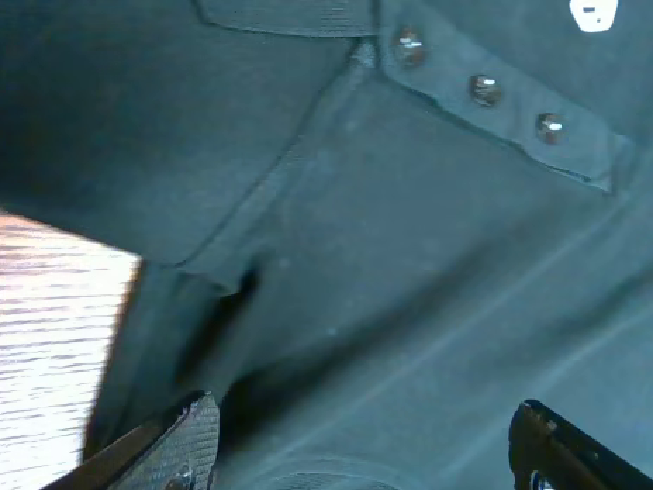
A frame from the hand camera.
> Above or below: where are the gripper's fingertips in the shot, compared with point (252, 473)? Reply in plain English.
The gripper's fingertips appear above point (252, 473) in the shot.
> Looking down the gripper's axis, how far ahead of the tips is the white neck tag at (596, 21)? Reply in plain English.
The along-axis distance from the fingertips to the white neck tag at (596, 21) works out to 146mm.
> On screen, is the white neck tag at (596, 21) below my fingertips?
No.
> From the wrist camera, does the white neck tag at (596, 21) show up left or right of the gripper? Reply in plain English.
Relative to my fingers, the white neck tag at (596, 21) is on my right.
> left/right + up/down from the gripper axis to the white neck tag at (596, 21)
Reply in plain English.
To line the gripper up with the white neck tag at (596, 21) in its own frame, it should move 97mm right and 76mm up.
